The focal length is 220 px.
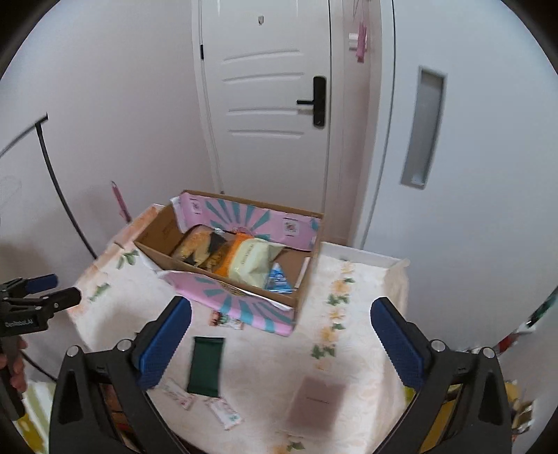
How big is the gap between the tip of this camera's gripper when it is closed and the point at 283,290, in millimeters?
228

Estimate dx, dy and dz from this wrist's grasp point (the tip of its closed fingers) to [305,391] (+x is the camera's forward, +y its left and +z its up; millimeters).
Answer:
(81, -31, -149)

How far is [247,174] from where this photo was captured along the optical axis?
134.8 centimetres

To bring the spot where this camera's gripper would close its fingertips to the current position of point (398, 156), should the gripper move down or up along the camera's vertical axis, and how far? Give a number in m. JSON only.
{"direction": "up", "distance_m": 0.161}

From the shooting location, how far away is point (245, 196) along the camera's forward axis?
1.47m

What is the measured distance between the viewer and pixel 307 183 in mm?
1230

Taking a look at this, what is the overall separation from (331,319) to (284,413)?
166mm

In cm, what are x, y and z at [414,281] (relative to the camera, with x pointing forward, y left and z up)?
(41.3, -31.1, -9.9)

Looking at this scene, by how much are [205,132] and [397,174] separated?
1285 mm

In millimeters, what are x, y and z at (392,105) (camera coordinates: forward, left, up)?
(227, -160, 186)

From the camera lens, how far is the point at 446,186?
26.3 centimetres

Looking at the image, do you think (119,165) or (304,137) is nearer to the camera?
(119,165)

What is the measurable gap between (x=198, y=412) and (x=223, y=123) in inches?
53.41

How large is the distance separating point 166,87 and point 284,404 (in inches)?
52.48

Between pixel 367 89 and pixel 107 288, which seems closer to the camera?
pixel 107 288

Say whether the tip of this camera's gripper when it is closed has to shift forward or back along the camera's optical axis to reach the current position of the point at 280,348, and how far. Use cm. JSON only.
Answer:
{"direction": "forward", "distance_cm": 15.7}

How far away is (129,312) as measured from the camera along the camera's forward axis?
1.050 feet

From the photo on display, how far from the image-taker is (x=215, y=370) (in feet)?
0.83

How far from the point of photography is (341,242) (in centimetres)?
143.3

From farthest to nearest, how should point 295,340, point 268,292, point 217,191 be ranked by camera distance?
point 217,191, point 295,340, point 268,292

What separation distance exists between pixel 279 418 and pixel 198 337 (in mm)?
172

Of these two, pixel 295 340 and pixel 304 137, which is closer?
pixel 295 340

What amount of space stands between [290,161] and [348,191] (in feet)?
1.24

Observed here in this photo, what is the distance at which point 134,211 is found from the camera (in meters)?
0.90

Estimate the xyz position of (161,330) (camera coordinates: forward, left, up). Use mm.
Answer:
(72, 48, -38)

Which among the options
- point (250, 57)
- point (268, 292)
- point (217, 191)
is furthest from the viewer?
point (217, 191)

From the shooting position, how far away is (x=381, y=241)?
1.253 feet
